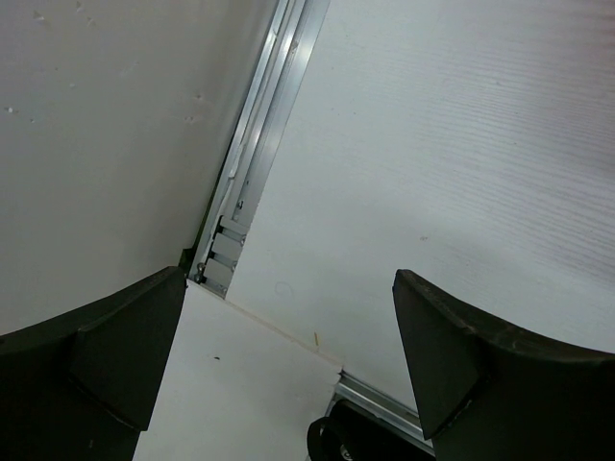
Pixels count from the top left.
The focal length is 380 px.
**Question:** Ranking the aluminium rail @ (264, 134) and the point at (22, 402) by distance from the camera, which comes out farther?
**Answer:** aluminium rail @ (264, 134)

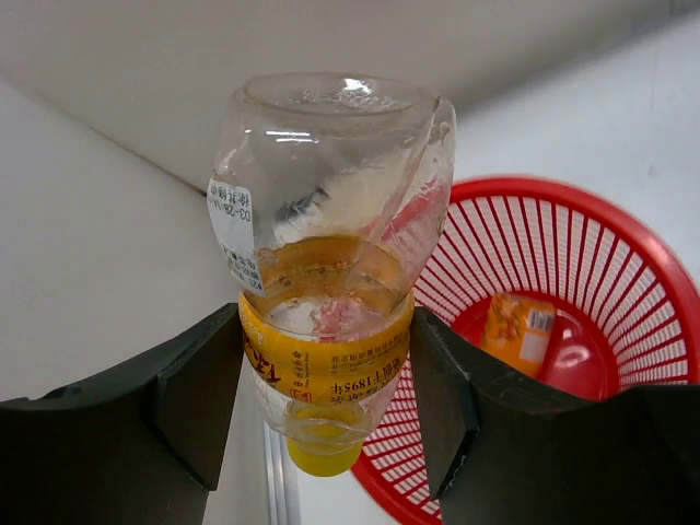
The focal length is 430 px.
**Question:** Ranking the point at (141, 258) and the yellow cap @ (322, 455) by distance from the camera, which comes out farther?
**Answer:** point at (141, 258)

